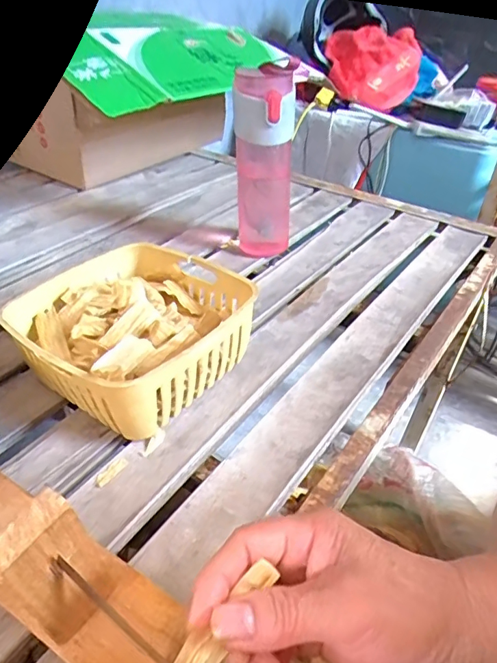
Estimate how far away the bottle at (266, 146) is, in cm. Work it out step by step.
Edge pixels: (266, 64), (256, 258)
Actual size ~ 23.9 cm
Size in the image = sqrt((266 - 256)**2 + (258 - 64)**2) = 194 px
Focal length ~ 510 px
Depth = focal length * actual size / size in the image = 510 * 23.9 / 194 = 62.8 cm
